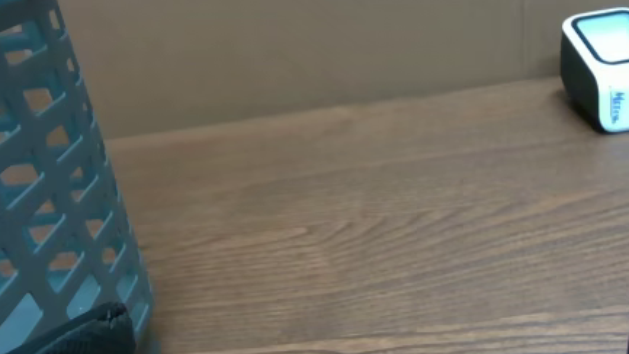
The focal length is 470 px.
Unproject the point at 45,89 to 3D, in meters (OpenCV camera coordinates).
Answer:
(-0.120, -0.040, 0.227)

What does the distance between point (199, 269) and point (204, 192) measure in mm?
123

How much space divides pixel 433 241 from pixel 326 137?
229 mm

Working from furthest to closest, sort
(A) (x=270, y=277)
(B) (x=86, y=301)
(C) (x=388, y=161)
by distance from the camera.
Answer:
(C) (x=388, y=161) → (A) (x=270, y=277) → (B) (x=86, y=301)

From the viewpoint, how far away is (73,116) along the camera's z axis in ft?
0.791

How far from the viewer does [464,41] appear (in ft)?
1.852

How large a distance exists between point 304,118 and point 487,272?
0.350 metres

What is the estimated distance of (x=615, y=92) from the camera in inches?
15.97

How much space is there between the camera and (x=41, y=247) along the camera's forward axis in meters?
0.213

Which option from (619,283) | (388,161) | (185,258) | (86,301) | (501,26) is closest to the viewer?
(86,301)

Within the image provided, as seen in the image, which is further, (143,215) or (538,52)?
(538,52)

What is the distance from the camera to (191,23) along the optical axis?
60.4 centimetres

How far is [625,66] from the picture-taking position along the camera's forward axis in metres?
0.407

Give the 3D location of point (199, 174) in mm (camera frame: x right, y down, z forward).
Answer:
(-123, -3, 536)

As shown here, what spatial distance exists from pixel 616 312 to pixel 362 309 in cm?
15.9

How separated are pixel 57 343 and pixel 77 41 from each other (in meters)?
0.647

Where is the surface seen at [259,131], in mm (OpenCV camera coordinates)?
(-67, -58, 604)

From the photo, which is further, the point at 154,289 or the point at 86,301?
the point at 154,289

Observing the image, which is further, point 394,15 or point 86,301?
point 394,15

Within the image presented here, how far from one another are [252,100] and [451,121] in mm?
272

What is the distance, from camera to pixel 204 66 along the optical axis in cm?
63.1

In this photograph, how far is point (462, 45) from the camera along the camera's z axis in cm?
56.8

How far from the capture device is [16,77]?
20.5 centimetres
